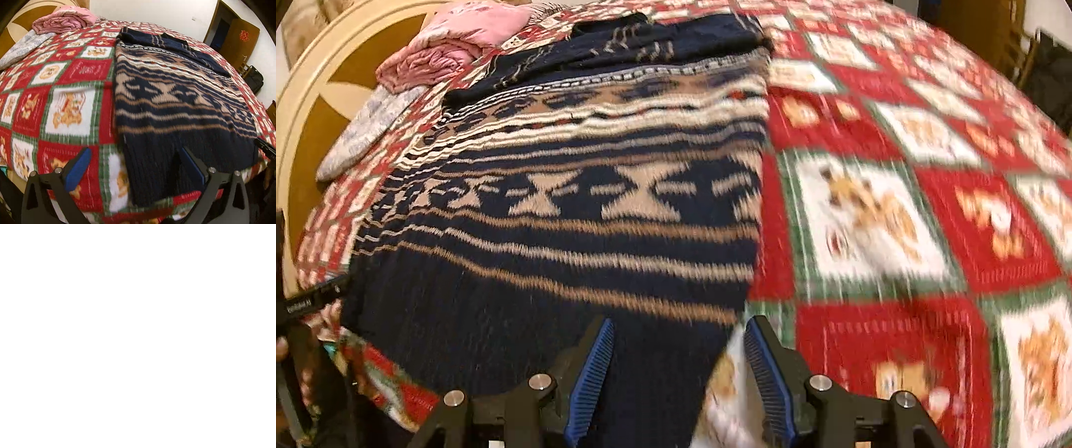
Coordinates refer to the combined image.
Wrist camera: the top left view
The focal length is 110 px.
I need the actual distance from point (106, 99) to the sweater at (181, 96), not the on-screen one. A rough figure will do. around 5 in
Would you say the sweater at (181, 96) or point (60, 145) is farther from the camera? the sweater at (181, 96)
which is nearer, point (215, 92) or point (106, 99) point (106, 99)
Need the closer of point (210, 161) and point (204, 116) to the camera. point (210, 161)
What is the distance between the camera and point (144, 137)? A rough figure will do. around 4 in
